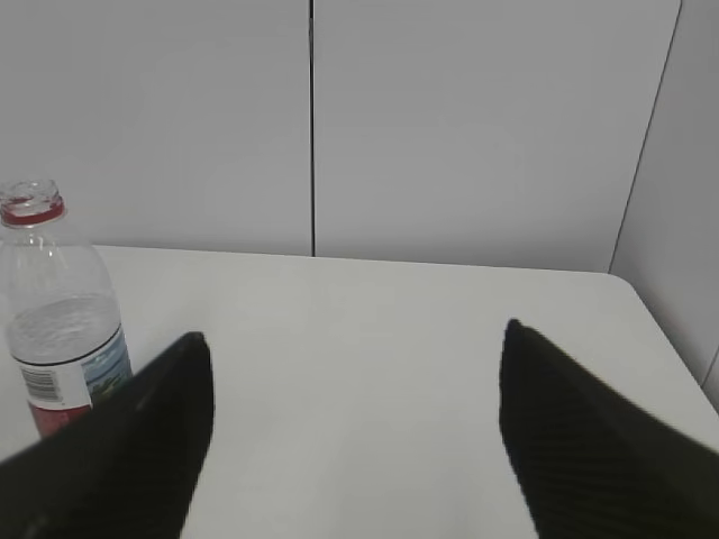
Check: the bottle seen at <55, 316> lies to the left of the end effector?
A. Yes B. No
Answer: A
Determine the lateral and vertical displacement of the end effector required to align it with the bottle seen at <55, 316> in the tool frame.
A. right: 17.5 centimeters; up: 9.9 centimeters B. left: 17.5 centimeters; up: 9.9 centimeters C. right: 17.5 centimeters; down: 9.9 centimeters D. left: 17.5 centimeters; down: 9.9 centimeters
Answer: D
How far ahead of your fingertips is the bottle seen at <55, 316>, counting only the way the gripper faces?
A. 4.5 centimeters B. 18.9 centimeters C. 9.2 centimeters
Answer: B
